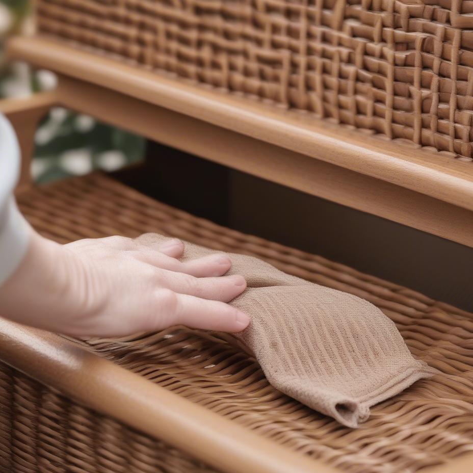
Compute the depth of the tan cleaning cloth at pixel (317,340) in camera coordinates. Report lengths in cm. 83.7
